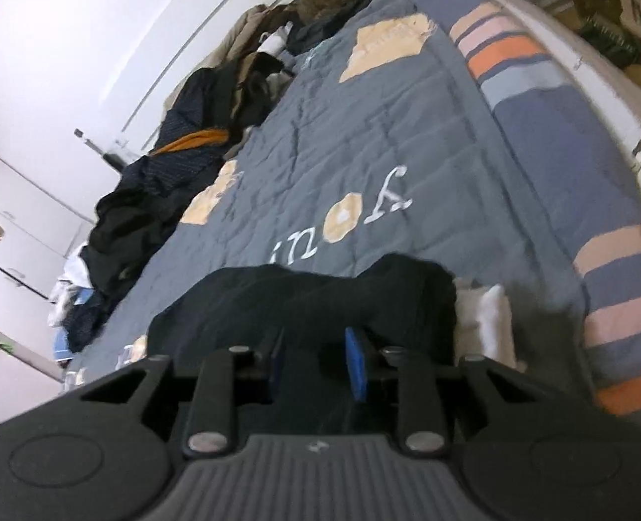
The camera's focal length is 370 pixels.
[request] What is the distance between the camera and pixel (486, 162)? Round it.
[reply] 29 centimetres
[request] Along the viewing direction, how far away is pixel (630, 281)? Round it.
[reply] 15 centimetres
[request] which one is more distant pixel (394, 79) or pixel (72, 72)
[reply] pixel (72, 72)
